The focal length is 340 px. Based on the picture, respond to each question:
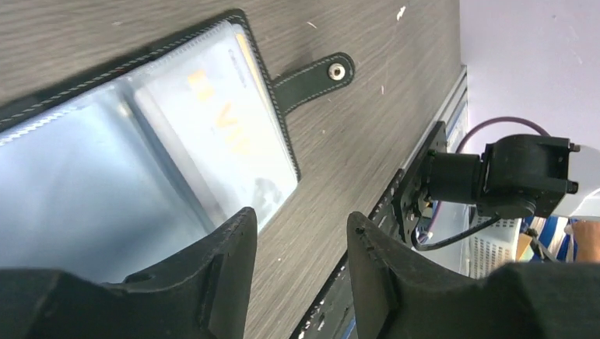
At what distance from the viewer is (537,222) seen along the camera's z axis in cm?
138.7

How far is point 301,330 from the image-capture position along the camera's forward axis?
0.778 ft

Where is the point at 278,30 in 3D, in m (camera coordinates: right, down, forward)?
(-0.012, -0.078, 0.191)

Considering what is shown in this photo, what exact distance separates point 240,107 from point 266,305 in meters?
0.121

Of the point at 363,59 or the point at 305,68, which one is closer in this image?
the point at 305,68

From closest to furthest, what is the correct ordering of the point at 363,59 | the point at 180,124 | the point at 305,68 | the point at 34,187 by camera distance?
1. the point at 34,187
2. the point at 180,124
3. the point at 305,68
4. the point at 363,59

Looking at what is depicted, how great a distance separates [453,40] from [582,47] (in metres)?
0.201

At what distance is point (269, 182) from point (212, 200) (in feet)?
0.117

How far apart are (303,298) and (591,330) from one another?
22.1 centimetres

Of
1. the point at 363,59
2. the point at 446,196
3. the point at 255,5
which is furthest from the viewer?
the point at 446,196

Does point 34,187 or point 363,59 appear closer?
point 34,187

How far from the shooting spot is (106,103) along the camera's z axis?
11.2 cm

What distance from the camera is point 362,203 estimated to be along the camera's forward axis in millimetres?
302

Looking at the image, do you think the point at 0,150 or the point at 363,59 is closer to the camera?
the point at 0,150

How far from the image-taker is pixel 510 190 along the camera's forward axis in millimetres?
342

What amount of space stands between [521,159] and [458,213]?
13.94 inches

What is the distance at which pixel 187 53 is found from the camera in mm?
130

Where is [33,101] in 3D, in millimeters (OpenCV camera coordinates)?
(-79, -20, 101)

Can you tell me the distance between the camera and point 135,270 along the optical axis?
4.84 inches

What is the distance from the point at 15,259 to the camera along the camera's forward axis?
9.4 cm

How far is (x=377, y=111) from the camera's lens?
0.312m

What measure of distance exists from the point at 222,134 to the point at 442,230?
1.654 feet

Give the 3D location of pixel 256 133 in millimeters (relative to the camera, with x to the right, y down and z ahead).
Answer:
(-21, -17, 163)
